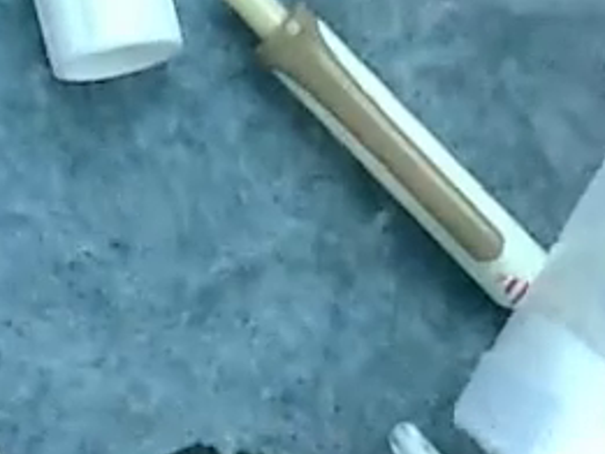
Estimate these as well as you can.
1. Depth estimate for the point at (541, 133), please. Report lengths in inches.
About 7 inches
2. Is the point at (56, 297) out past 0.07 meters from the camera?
Yep
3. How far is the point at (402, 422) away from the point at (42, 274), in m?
About 0.06 meters
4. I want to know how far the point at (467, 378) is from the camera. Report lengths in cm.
About 17 centimeters
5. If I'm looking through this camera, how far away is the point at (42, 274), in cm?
About 17 centimeters
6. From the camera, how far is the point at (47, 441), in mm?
About 167 millimeters
